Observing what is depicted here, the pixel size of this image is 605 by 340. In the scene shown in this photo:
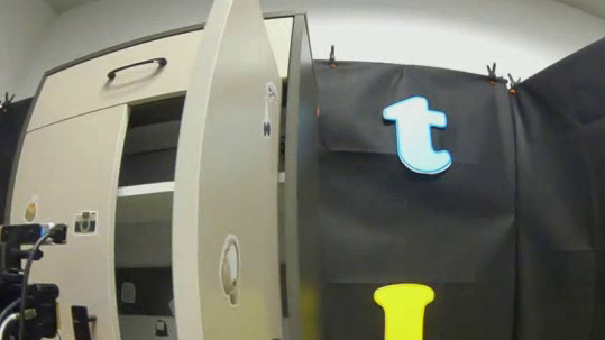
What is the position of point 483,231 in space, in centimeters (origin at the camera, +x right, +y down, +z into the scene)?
(52.6, 18.9, 94.1)

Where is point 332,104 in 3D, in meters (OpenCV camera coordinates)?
(0.085, -0.227, 1.080)

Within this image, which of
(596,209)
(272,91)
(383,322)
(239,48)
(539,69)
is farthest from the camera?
(539,69)

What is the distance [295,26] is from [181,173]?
446 mm

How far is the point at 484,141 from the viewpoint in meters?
1.053

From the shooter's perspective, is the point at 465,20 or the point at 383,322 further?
the point at 465,20

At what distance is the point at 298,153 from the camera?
0.472m

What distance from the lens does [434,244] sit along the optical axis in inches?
36.49

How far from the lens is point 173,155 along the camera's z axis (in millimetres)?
817

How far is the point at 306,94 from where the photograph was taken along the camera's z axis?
60.0 centimetres

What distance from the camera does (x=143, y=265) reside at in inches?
30.09

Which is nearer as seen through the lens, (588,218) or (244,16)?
(244,16)

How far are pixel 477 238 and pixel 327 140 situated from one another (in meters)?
0.540

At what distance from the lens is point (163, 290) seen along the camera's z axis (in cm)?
74.3

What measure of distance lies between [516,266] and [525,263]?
4.0cm

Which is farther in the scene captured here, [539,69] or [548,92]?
[539,69]

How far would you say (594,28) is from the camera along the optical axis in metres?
1.838

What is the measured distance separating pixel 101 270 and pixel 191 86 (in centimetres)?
36.7

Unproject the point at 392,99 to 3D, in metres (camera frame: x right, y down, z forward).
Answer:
(0.271, -0.262, 1.101)

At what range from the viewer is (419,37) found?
1.338m

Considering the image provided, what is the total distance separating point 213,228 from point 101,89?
52.0 centimetres

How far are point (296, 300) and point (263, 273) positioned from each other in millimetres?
83

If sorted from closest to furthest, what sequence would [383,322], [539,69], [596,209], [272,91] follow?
[272,91], [596,209], [383,322], [539,69]
